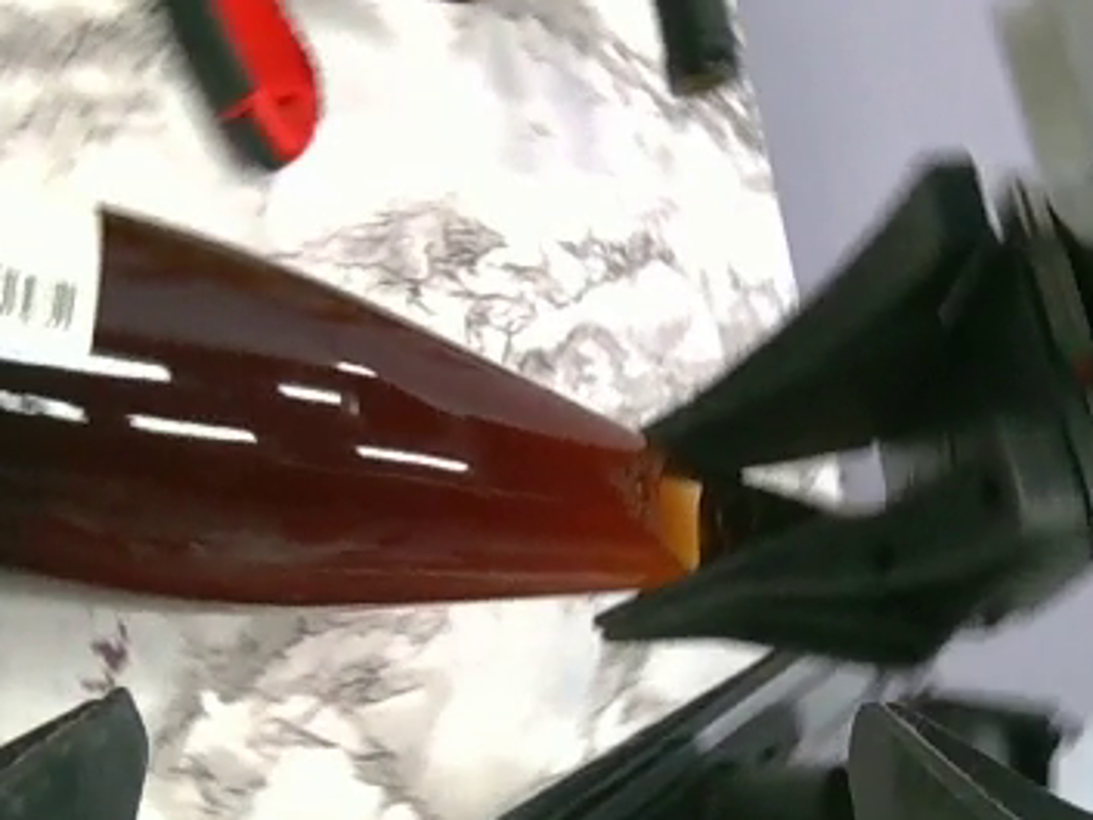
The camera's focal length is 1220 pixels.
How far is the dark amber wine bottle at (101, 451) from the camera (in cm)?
22.1
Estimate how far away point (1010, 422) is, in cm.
23.6
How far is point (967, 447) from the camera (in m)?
0.231
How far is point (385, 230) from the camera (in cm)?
42.4
